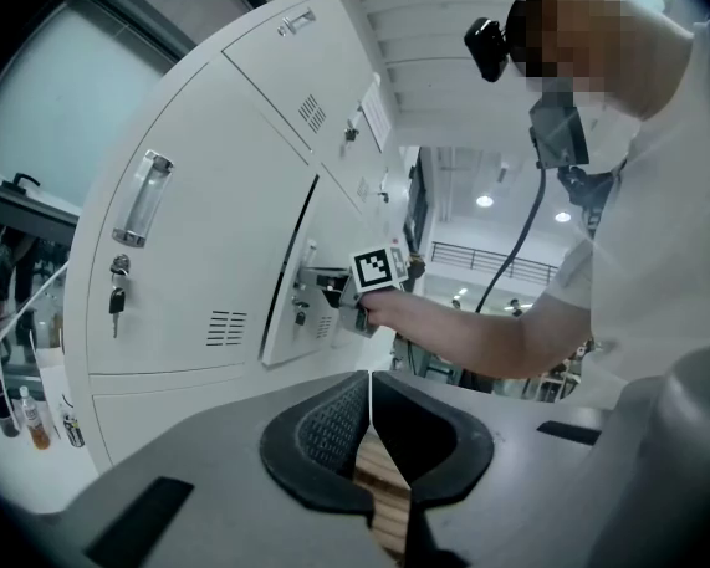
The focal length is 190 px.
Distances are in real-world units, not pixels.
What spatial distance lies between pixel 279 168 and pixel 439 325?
38.7cm

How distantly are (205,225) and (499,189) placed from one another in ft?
19.855

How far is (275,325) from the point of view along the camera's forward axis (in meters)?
0.380

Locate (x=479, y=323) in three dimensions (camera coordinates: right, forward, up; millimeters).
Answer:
(193, 256, -63)

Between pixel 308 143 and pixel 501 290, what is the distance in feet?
21.791

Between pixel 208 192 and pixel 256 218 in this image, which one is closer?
pixel 208 192

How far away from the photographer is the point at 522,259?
4.603 metres

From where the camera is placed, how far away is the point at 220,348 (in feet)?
0.912

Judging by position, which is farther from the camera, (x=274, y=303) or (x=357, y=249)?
(x=357, y=249)

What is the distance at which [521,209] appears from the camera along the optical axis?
13.409 feet

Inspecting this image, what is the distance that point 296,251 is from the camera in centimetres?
39.2

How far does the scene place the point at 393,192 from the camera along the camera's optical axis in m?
0.822

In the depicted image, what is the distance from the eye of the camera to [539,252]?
14.382 ft

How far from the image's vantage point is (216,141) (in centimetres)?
19.3

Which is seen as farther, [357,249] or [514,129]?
[514,129]

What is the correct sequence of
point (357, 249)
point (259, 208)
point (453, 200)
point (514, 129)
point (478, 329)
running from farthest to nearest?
point (453, 200) > point (514, 129) > point (357, 249) > point (259, 208) > point (478, 329)

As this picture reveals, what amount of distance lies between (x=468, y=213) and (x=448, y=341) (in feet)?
22.020

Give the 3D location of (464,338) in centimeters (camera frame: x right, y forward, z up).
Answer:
(16.8, 25.8, -8.5)

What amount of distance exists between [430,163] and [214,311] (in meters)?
5.236

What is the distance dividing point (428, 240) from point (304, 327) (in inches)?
233.88

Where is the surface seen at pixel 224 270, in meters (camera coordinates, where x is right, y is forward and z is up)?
(-0.205, 0.265, 0.021)

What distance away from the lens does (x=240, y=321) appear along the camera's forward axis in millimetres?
307

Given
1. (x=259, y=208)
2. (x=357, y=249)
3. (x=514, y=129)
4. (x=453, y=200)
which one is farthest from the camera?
(x=453, y=200)
